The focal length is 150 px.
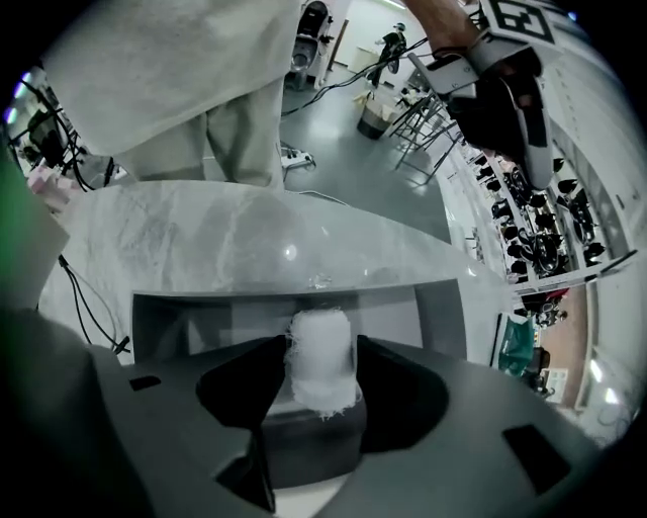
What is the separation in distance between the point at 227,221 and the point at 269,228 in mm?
40

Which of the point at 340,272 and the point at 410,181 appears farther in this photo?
the point at 410,181

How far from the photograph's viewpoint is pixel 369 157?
4.273 ft

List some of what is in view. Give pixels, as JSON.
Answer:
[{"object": "white fuzzy roll", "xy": [321, 359]}]

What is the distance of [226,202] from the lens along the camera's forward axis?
0.428 feet

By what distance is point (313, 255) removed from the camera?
144 mm

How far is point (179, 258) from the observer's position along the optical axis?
0.105 metres

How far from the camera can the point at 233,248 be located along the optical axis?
123 mm

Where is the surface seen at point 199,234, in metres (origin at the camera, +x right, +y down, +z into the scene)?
(-0.110, -0.026, 0.115)

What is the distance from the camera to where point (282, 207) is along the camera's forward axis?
148 mm

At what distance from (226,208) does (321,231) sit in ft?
0.317

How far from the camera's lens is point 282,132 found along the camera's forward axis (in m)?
1.097

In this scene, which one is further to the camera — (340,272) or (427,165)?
(427,165)

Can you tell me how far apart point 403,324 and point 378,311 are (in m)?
0.037

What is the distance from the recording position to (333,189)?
1.084 meters

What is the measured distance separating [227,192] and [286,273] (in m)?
0.103

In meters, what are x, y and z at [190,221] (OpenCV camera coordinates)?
(-0.122, -0.039, 0.114)

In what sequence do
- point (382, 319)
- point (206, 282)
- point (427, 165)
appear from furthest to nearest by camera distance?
1. point (427, 165)
2. point (382, 319)
3. point (206, 282)
